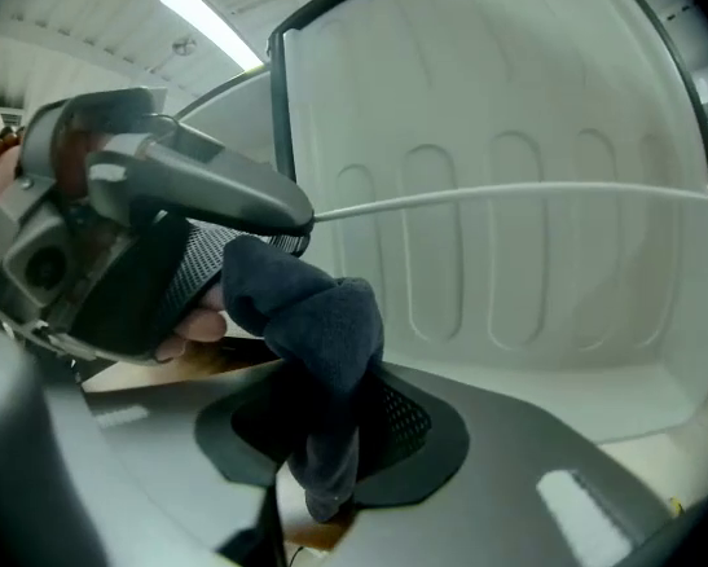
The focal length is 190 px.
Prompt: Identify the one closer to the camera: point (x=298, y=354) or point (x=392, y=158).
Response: point (x=298, y=354)

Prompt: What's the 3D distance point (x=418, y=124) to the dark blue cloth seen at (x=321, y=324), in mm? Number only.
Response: 153

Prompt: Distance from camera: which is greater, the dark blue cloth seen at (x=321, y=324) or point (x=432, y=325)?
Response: point (x=432, y=325)

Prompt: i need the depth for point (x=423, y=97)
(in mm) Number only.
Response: 106

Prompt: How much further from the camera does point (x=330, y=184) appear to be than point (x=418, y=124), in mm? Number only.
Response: 43

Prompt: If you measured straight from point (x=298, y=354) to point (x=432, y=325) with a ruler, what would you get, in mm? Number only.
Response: 117

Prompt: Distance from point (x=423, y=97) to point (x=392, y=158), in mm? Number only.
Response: 55

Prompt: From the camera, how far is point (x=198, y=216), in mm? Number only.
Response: 58

